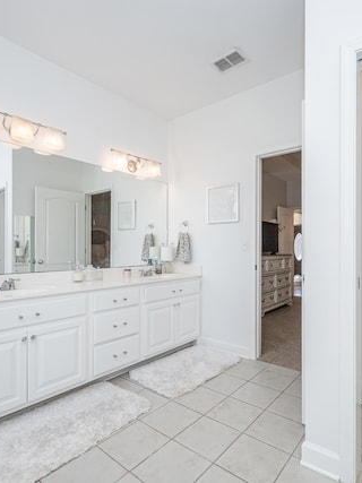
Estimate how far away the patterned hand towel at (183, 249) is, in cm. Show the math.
Opposite edges: (184, 231), (184, 263)
True span ≈ 37.6 cm
Apparent span = 263 - 231 = 32 px
Focal length ≈ 290 px
Distance from the camera = focal length × true span / apparent span = 290 × 37.6 / 32 = 340.8 cm
